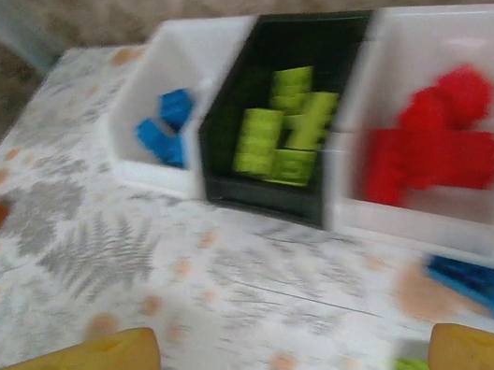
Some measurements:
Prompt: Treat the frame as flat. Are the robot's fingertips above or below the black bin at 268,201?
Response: Below.

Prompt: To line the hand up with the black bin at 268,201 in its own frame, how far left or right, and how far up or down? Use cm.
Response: Left: 1.7 centimeters / down: 5.3 centimeters.

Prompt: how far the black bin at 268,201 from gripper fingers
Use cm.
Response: 21.2 centimeters.

